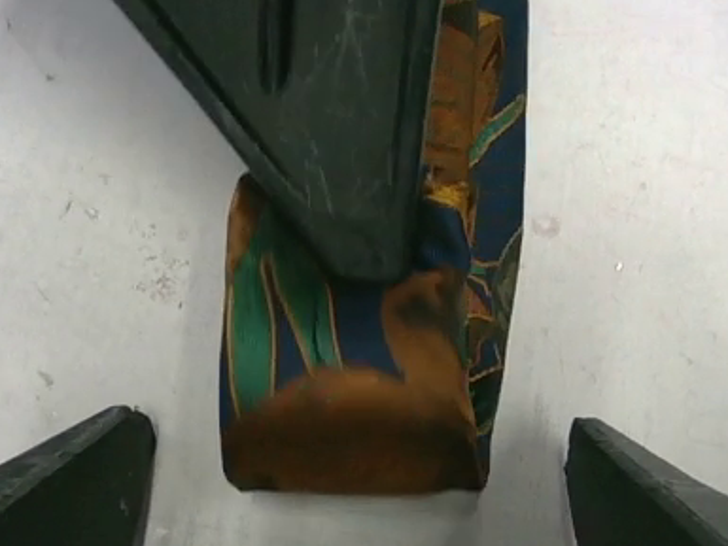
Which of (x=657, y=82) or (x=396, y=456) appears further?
(x=657, y=82)

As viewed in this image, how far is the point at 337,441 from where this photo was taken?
0.423 feet

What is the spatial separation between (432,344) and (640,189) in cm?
8.3

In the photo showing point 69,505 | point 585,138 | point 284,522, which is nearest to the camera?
point 69,505

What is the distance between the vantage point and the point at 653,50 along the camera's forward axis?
204 mm

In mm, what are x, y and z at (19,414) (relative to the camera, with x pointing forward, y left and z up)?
(153, 65, -27)

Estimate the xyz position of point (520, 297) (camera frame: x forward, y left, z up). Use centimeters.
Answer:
(17.1, -3.3, -0.5)

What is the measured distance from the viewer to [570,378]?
0.539ft

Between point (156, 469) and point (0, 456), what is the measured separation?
28 millimetres

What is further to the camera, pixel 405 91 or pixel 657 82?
pixel 657 82

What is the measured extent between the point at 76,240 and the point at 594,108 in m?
0.12

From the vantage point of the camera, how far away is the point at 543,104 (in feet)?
0.64

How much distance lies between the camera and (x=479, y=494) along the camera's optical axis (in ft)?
0.50

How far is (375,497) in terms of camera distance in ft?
0.50

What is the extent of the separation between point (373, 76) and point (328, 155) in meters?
0.01

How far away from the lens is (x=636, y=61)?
202 mm

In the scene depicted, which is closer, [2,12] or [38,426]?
[38,426]

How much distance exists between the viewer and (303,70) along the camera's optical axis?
12.6 centimetres

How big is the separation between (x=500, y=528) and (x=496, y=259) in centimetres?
5.5

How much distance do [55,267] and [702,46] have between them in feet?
0.53

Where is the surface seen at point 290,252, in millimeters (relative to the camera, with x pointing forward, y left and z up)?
(134, 12, 3)

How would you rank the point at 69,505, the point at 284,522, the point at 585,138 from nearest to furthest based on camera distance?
the point at 69,505, the point at 284,522, the point at 585,138

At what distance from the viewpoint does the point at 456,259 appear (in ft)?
0.45
